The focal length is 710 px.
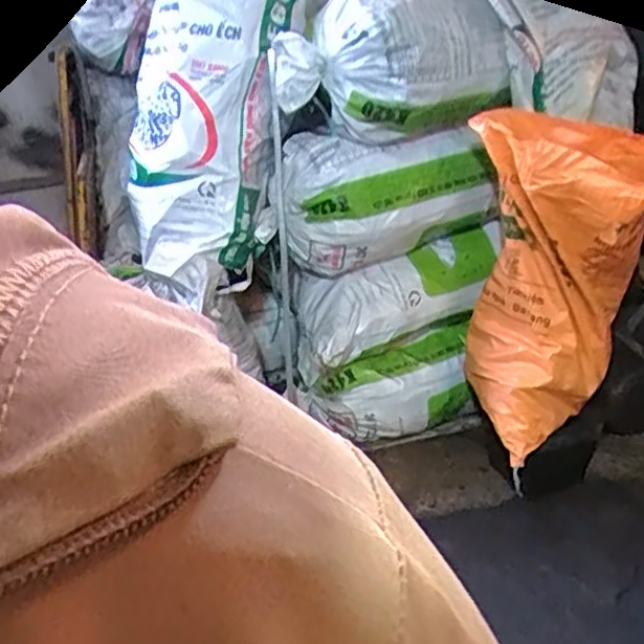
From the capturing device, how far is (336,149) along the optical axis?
1.713 m

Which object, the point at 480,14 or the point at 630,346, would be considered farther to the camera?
the point at 630,346

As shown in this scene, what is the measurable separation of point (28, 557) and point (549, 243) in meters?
1.656

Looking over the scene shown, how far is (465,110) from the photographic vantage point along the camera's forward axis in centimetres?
176.6

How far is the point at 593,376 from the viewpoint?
170.7 centimetres

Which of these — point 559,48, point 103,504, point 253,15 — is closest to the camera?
point 103,504

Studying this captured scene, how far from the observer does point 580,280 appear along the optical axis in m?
1.662

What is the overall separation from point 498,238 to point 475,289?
13.9 cm

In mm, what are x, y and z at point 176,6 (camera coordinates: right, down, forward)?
(-362, -784, 1759)

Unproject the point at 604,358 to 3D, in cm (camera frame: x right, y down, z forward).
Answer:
(70.1, 9.1, 176.5)

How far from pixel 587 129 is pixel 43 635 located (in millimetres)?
1642

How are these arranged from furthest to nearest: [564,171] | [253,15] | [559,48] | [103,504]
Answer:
[559,48] > [253,15] > [564,171] > [103,504]

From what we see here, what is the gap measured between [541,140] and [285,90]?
61.4 centimetres

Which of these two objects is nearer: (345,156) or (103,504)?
(103,504)

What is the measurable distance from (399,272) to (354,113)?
434 mm

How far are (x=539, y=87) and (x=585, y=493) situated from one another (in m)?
1.082

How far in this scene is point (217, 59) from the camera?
1760mm

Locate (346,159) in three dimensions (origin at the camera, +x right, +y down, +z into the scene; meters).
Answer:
(0.058, -0.394, 1.720)

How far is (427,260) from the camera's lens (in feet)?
6.433

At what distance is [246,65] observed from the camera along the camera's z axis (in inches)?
69.55

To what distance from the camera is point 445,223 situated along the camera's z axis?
185.7 cm

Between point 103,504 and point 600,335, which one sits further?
point 600,335

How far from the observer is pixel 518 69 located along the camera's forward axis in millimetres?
1833
